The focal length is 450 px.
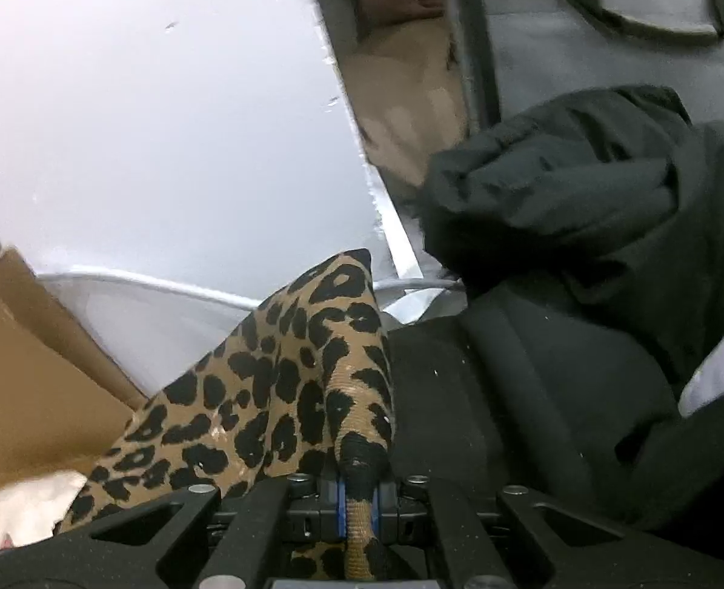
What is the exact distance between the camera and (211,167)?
21.9 cm

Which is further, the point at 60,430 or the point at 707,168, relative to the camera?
the point at 60,430

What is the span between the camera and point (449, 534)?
0.067 meters

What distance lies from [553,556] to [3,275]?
285 mm

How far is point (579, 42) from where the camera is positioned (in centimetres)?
31.2

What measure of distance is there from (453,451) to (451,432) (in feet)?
0.033

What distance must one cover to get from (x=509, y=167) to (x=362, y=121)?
0.306 meters

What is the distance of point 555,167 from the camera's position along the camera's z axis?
22.6 cm

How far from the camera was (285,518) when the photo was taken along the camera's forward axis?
0.259 feet

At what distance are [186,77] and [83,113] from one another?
59mm

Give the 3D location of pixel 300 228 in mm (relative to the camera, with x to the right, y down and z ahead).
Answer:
(-34, -37, 247)

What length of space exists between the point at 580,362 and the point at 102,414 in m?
0.312

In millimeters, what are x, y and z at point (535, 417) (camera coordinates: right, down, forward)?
(74, 51, 177)

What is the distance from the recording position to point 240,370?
18.4 centimetres

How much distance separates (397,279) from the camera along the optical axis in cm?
27.9

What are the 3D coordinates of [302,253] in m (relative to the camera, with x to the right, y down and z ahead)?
(-0.034, -0.023, 0.256)

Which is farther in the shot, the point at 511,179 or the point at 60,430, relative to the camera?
the point at 60,430

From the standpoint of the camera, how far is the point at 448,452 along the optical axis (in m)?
0.198

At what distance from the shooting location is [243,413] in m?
0.177

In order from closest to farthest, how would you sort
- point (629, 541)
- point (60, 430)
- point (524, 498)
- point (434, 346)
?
1. point (629, 541)
2. point (524, 498)
3. point (434, 346)
4. point (60, 430)

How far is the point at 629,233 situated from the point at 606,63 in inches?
8.98

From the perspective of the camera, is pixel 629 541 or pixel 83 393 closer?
pixel 629 541

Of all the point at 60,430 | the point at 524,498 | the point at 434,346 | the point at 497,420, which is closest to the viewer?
the point at 524,498
